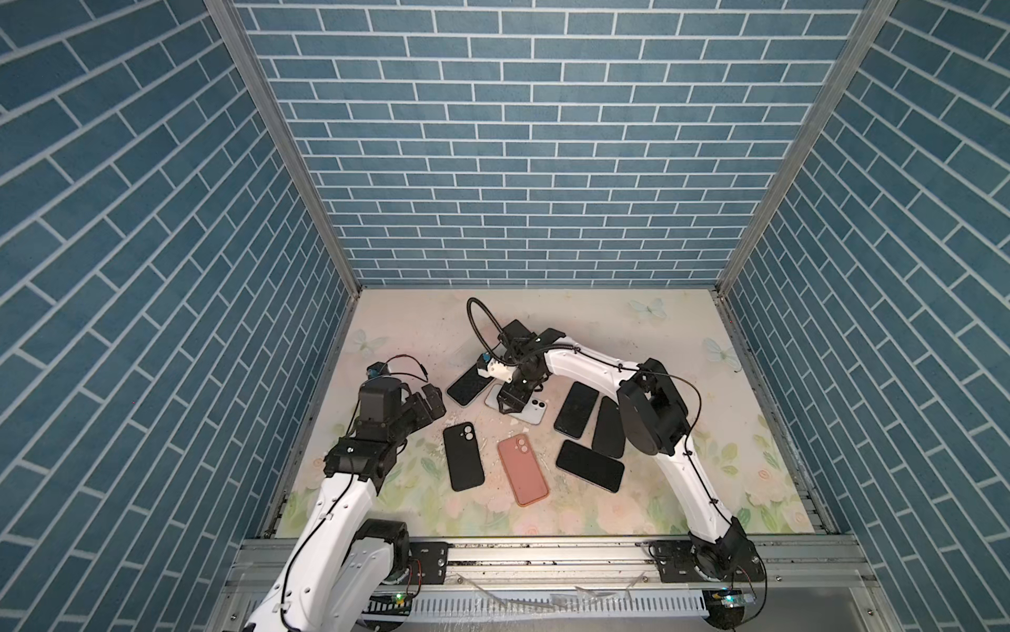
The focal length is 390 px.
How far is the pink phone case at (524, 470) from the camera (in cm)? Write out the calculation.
Physical size ≈ 14.8 cm
Endpoints: (513, 437), (535, 502)
Apparent size = sqrt((535 - 513)^2 + (502 - 437)^2) = 69 px
Depth = focal length * physical size / apparent size = 390 * 14.8 / 69 = 83.7 cm
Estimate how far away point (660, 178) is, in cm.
98.5
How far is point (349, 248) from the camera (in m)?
1.15
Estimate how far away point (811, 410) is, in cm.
90.2
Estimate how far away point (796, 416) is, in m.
0.95
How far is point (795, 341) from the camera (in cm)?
95.1
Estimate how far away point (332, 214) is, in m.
1.06
